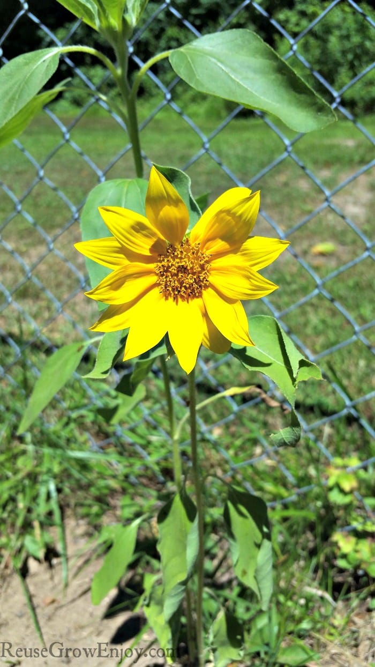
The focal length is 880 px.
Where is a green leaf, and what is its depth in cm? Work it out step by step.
Location: (250, 78)
Edges: (182, 46), (334, 118)
Size in pixels = √((334 − 182)² + (118 − 46)²) = 168 px
Physical size ≈ 8.9 cm
Distance from the camera = focal length × physical size / size in pixels = 880 × 8.9 / 168 = 46.6 cm
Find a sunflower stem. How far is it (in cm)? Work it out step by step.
Location: (128, 103)
Edges: (120, 38), (140, 177)
Size in pixels = √((140 − 120)² + (177 − 38)²) = 140 px
Physical size ≈ 8.2 cm
Distance from the camera = focal length × physical size / size in pixels = 880 × 8.2 / 140 = 51.5 cm
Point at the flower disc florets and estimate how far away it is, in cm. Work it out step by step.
Location: (183, 271)
Edges: (174, 301), (191, 243)
Size in pixels = √((191 − 174)² + (301 − 243)²) = 60 px
Physical size ≈ 3.1 cm
Distance from the camera = focal length × physical size / size in pixels = 880 × 3.1 / 60 = 45.5 cm
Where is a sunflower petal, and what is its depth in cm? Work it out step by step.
Location: (166, 208)
Edges: (152, 167), (178, 243)
Size in pixels = √((178 − 152)² + (243 − 167)²) = 80 px
Physical size ≈ 4.0 cm
Distance from the camera = focal length × physical size / size in pixels = 880 × 4.0 / 80 = 44.0 cm
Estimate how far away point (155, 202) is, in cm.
44.3
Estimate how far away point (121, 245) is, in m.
0.45
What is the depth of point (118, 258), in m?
0.46
